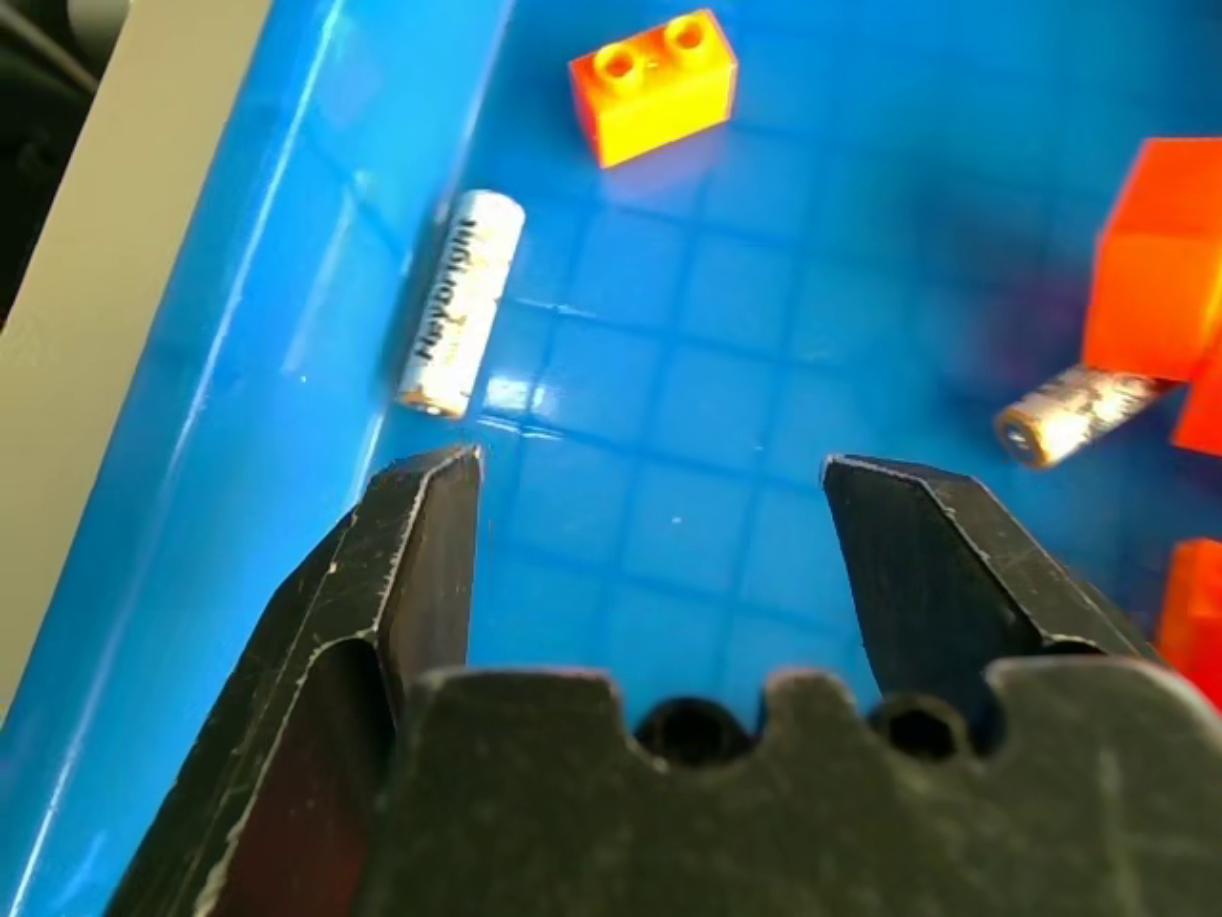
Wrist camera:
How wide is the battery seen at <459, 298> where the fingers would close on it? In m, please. 0.013 meters
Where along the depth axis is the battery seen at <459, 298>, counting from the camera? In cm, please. 15.2 centimeters
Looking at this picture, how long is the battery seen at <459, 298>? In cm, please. 4.8 centimeters
